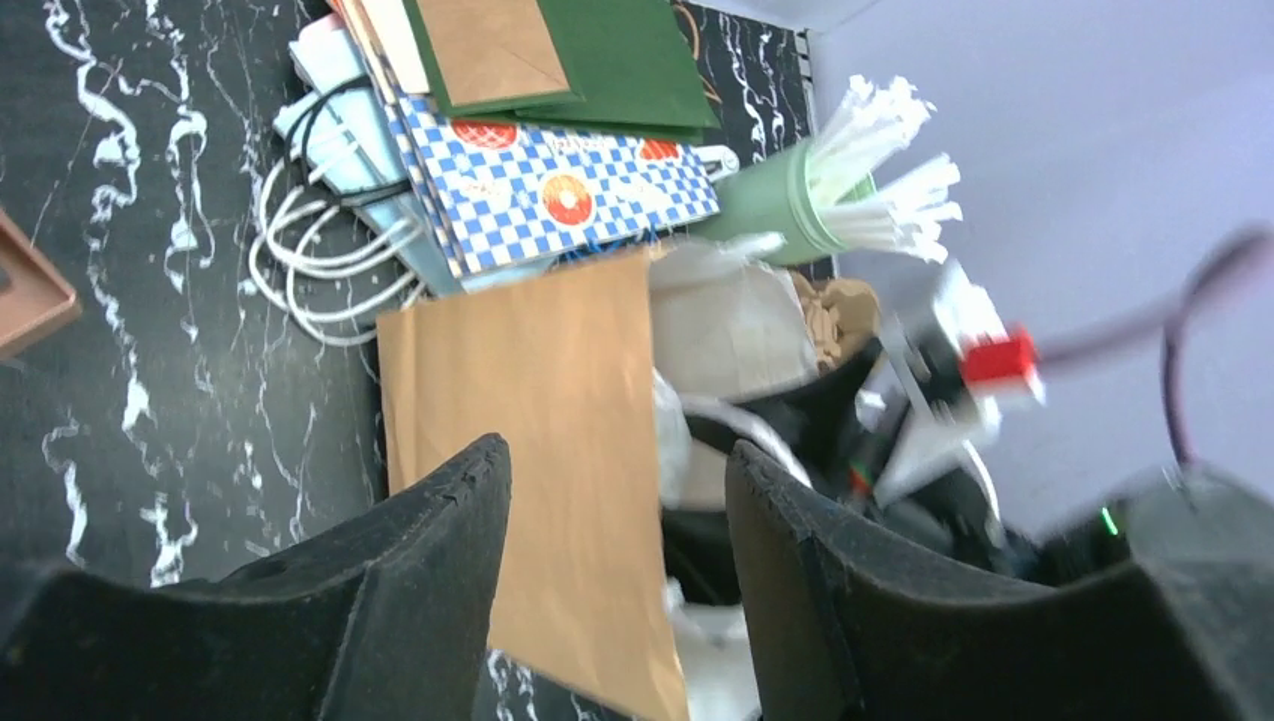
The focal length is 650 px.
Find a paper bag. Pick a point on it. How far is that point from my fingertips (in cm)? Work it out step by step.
Where the fingertips would meet: at (614, 444), depth: about 14.9 cm
Paper bag: at (516, 361), depth: about 33.8 cm
Ahead = object depth - fingertip depth = 33.8 - 14.9 = 18.9 cm
Right of the fingertips: about -5.4 cm
Down from the fingertips: about -2.1 cm
Straight-line distance = sqrt(ahead^2 + right^2 + down^2) = sqrt(18.9^2 + (-5.4)^2 + (-2.1)^2) = 19.8 cm
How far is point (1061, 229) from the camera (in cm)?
65.9
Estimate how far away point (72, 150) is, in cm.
38.7
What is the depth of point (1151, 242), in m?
0.603
